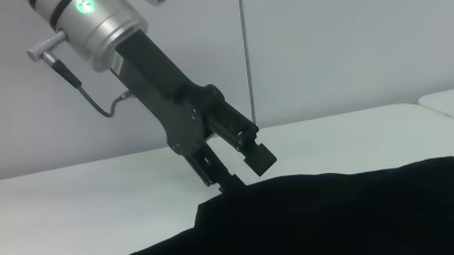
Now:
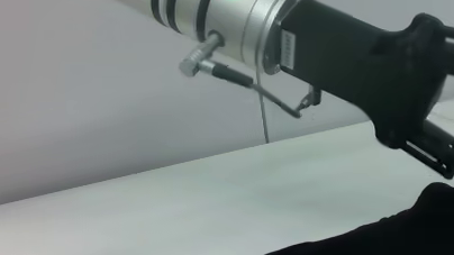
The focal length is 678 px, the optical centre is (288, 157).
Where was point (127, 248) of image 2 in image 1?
[110, 231]
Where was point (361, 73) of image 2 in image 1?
moved
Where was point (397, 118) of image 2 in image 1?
moved
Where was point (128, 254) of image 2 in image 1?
[111, 237]
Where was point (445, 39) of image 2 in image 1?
moved
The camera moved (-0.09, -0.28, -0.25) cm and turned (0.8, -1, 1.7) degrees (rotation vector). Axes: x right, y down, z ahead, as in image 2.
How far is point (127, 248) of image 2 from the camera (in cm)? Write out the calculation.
In image 1: (110, 231)
Lens distortion: small
With the camera's turn undone = (110, 231) rotated by (-0.8, 1, -1.7) degrees = (125, 245)
Parallax in y = 245 - 248 = -3 px, too small to triangulate
Estimated depth ≈ 56.4 cm
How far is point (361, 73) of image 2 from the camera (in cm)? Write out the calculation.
In image 1: it moved, so can't triangulate
Estimated depth ≈ 42.4 cm
